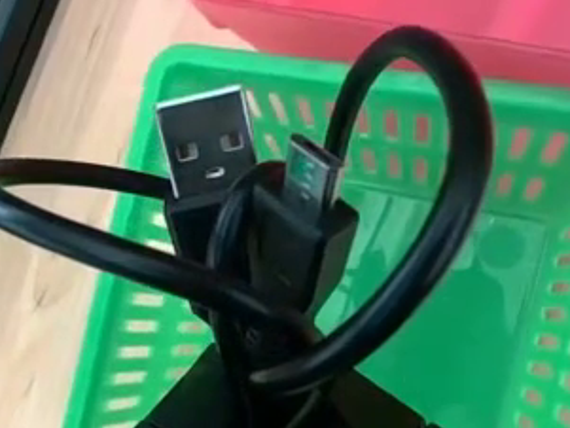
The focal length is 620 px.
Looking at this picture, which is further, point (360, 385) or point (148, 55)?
point (148, 55)

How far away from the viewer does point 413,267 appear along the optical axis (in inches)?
2.62

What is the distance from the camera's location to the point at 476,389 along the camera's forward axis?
172mm

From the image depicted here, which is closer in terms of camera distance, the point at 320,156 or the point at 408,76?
the point at 320,156

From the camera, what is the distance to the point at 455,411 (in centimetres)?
17.2

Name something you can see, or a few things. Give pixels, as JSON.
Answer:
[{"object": "coiled black cord", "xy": [470, 158]}]

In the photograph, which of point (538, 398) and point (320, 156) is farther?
point (538, 398)

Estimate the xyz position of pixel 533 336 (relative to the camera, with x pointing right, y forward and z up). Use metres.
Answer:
(0.066, 0.170, -0.033)

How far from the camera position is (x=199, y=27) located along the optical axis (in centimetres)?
21.7

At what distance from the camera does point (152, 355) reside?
0.165m

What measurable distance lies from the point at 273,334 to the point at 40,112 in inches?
7.30

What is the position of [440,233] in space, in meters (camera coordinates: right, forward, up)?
(0.016, 0.066, -0.002)

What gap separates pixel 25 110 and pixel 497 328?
184 mm

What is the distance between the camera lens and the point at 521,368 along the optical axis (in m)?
0.170

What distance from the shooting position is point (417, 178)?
17.4cm

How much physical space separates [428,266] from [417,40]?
31 mm

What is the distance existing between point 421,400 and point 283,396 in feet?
0.354

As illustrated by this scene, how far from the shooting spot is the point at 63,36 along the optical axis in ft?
0.763
